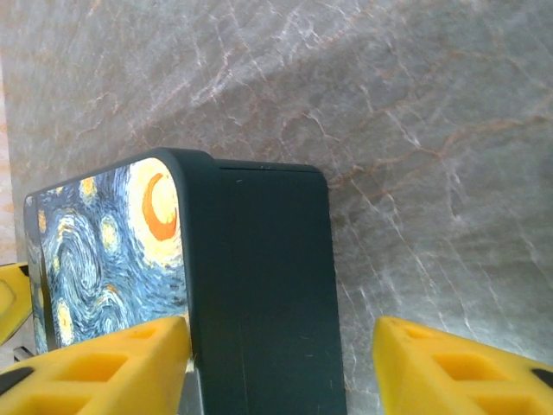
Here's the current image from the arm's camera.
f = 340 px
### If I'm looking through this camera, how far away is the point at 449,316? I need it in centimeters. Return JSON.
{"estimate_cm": 11.9}

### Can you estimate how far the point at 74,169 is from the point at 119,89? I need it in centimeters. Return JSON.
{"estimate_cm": 12.7}

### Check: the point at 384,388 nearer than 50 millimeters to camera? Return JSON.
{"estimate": false}

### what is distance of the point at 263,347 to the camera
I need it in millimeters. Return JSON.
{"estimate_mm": 110}

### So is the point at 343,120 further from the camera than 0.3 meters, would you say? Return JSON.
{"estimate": false}

